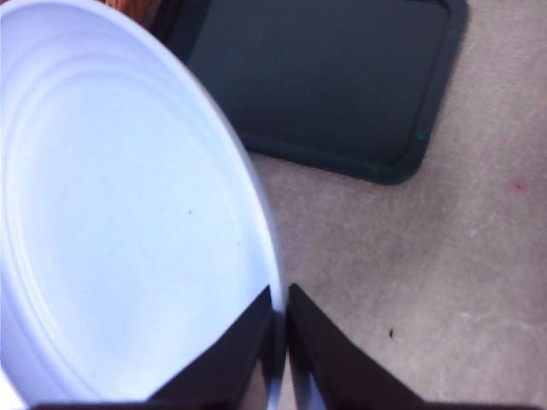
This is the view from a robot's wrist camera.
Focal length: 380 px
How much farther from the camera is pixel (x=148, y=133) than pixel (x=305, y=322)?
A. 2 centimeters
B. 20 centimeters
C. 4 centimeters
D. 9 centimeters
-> C
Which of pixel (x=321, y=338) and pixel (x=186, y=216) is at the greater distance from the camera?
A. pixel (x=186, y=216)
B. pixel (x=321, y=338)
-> A
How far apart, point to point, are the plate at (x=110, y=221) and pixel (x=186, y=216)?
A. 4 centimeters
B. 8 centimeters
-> A
